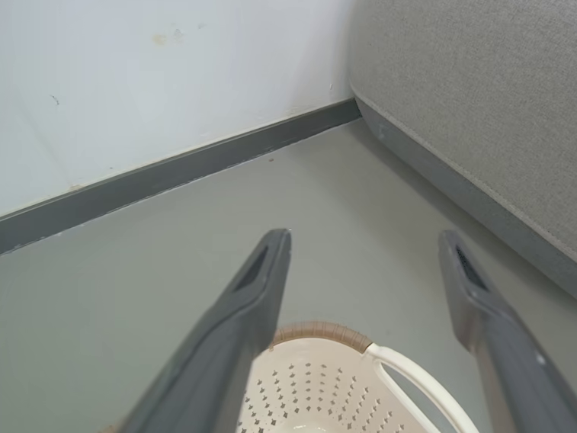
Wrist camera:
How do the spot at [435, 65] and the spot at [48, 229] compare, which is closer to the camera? the spot at [435, 65]
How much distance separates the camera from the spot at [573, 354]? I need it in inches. about 15.1 inches
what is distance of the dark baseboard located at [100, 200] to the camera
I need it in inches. about 20.9 inches
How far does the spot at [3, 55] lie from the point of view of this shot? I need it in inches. about 15.2 inches
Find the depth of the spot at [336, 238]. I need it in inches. about 20.2 inches
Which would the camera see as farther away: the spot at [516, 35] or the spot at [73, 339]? the spot at [73, 339]
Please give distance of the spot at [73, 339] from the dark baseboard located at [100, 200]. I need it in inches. about 7.2 inches
